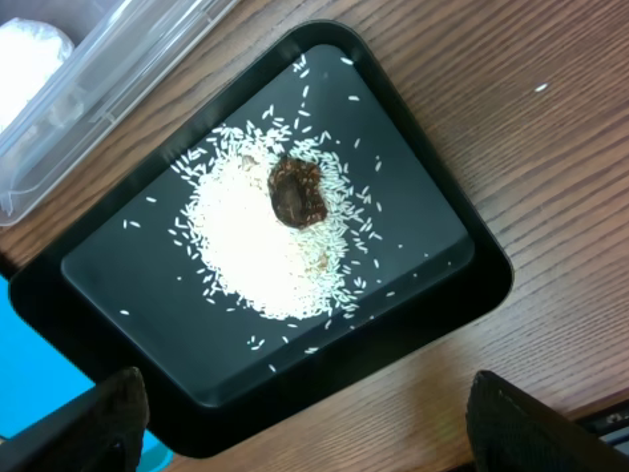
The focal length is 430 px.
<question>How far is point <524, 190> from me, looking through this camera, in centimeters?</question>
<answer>About 26.2 cm.</answer>
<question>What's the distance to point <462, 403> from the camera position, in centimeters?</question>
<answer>About 33.2 cm.</answer>
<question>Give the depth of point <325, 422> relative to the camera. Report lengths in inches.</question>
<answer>About 13.8 in.</answer>
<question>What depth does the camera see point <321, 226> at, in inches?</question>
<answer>About 10.9 in.</answer>
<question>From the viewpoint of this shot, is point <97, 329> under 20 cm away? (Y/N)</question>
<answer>N.</answer>
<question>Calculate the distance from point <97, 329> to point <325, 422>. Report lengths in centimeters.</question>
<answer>About 19.1 cm.</answer>
